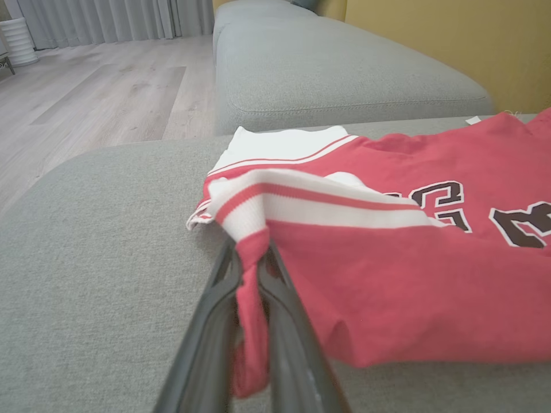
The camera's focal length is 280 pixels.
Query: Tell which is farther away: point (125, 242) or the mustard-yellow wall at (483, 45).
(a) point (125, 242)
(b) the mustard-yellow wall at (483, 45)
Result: b
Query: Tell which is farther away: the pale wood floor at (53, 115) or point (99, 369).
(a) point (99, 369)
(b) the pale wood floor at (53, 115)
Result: b
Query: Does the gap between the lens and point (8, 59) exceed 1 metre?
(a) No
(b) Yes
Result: b
